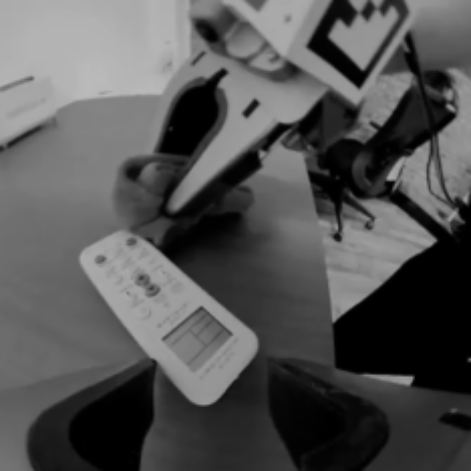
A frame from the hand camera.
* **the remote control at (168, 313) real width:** 0.05 m
